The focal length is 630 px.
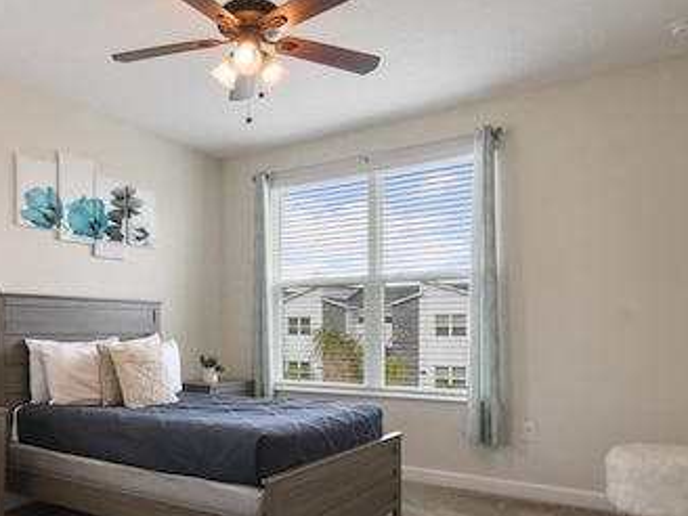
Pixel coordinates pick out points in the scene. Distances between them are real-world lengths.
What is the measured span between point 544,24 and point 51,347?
3405 millimetres

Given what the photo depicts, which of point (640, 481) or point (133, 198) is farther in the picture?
point (133, 198)

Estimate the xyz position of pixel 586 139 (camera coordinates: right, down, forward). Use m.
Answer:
(1.51, -0.74, 4.53)

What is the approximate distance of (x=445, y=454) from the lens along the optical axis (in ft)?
15.4

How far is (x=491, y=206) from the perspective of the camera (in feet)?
15.3

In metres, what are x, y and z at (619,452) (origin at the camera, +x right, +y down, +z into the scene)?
(1.42, 1.04, 3.59)

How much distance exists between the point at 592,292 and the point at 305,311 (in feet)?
7.20

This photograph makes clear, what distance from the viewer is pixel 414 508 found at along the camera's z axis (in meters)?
4.04

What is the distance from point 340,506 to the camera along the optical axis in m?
3.11

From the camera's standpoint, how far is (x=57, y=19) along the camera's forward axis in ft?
10.5

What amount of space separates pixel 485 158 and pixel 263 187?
1873 millimetres

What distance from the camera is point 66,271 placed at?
4206 mm

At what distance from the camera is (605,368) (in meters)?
4.34

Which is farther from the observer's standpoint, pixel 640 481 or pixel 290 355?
pixel 290 355

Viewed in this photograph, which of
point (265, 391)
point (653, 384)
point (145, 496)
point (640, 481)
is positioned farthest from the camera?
point (265, 391)

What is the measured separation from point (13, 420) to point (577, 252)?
150 inches

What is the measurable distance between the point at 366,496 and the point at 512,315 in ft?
5.99

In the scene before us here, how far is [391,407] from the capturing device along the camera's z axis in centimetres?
494

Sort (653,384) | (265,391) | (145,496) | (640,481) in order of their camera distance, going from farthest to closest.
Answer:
1. (265,391)
2. (653,384)
3. (640,481)
4. (145,496)

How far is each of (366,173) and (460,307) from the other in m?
1.32

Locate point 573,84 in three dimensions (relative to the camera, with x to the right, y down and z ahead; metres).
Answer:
(1.44, -1.11, 4.59)

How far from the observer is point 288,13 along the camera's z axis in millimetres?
2709

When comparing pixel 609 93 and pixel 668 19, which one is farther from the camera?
pixel 609 93
